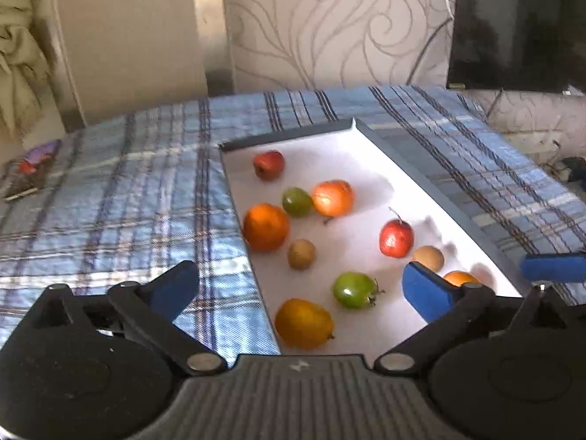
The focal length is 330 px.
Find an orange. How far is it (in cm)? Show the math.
Location: (267, 226)
Opposite edges: (262, 250), (269, 204)
Apparent span = √((269 − 262)² + (250 − 204)²) = 47 px
Real span ≈ 3.9 cm
Depth = focal length × real span / apparent span = 330 × 3.9 / 47 = 27.4 cm
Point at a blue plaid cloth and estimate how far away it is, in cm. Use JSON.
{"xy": [133, 199], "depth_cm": 35.1}
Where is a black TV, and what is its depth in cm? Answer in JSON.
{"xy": [548, 1], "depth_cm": 52.7}
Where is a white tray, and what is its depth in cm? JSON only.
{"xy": [349, 151], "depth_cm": 40.0}
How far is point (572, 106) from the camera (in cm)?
83.3
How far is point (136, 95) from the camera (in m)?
0.573
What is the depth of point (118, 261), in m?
0.277
